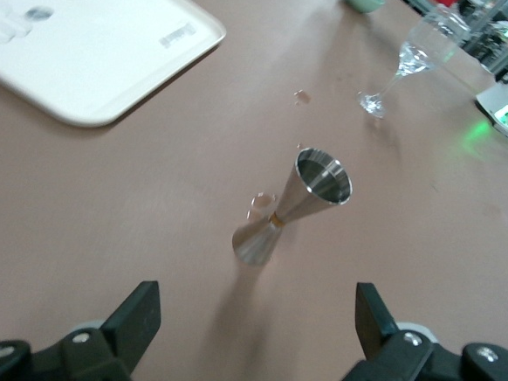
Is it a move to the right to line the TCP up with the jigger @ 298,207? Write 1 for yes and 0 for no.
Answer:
1
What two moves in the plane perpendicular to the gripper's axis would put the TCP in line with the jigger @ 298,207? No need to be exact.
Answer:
right 24 mm / up 33 mm
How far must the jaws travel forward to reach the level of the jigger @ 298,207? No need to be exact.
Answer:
80 mm
